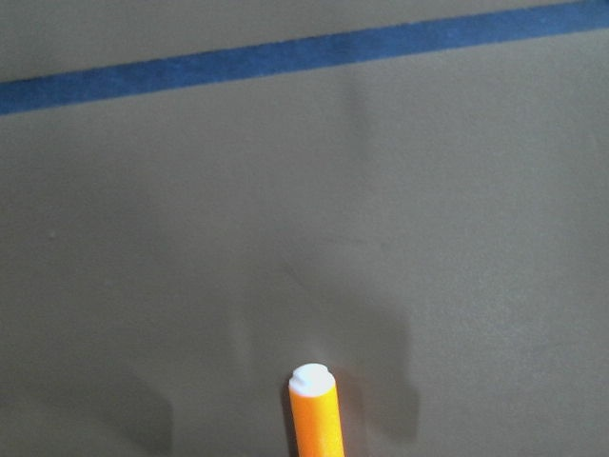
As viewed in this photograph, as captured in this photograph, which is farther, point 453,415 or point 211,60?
point 453,415

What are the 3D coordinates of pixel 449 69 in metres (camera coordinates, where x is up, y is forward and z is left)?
(0.055, 0.149, -0.049)

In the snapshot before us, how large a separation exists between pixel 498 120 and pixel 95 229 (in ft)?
0.465

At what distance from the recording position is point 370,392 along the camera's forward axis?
16.2cm

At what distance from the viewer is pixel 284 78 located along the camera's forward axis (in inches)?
5.75

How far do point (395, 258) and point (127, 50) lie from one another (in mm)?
112

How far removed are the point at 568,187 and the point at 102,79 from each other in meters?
0.163

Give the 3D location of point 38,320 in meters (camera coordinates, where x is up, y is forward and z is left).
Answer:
(-0.031, 0.151, 0.091)

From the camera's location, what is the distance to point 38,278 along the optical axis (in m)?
0.149

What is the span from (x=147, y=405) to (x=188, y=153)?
3.54 inches

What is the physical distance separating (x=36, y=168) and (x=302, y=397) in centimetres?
11.6

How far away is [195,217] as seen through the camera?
0.150m

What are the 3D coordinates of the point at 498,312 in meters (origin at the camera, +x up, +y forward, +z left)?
(-0.030, 0.161, -0.070)

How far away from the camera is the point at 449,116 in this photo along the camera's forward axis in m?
0.151

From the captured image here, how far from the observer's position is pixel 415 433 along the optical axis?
165mm

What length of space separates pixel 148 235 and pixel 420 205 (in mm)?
94

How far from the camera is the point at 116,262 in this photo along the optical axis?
0.150 metres

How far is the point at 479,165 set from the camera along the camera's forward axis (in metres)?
0.154

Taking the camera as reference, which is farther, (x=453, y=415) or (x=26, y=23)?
(x=453, y=415)

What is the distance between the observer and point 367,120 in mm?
150
